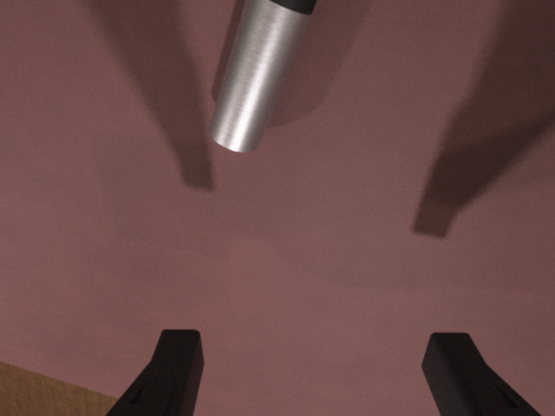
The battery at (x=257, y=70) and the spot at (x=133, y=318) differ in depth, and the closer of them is the battery at (x=257, y=70).
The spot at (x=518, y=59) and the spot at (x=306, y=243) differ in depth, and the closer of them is the spot at (x=518, y=59).
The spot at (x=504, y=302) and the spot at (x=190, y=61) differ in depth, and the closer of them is the spot at (x=190, y=61).
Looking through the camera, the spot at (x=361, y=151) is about 10.1 cm away.
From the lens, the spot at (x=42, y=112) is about 11.2 cm away.
